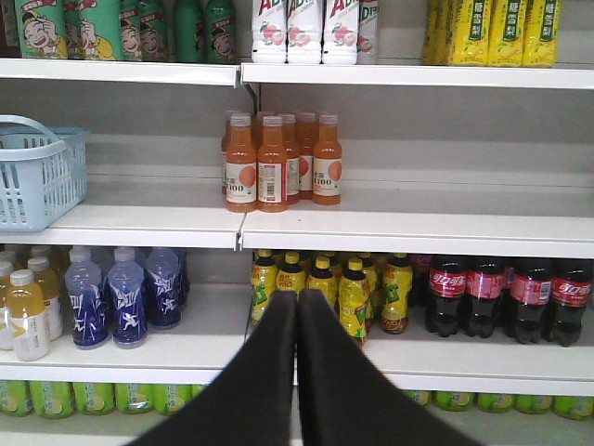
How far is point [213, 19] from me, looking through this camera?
99.3 cm

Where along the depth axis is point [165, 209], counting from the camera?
96.4 cm

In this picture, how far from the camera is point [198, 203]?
101.1 cm

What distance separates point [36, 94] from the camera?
112.2 cm

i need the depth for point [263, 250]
100.8 cm

